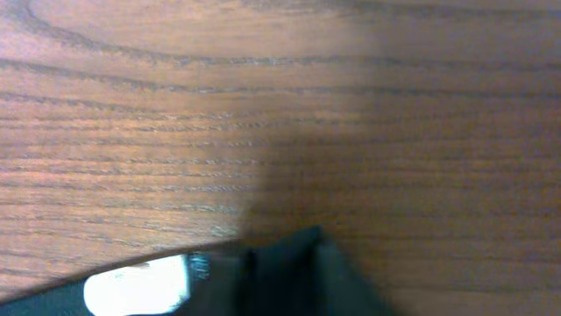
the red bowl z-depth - not in this picture
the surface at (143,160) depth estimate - 11.7 centimeters
